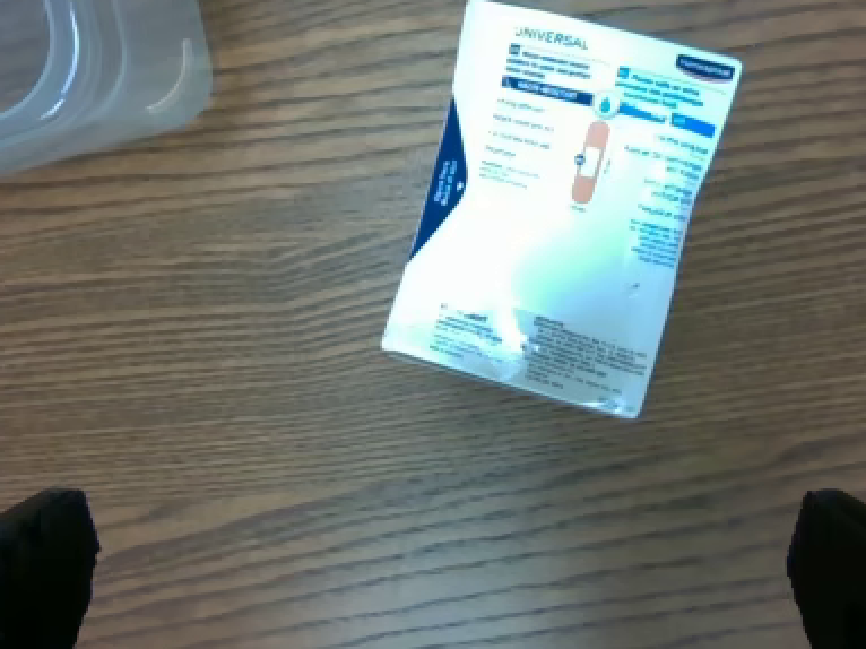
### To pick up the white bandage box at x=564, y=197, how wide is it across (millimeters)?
Best guess: 73 mm.

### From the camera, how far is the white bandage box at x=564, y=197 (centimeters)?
It's 21.0 cm away.

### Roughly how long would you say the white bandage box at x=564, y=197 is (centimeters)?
Around 10.6 cm long.

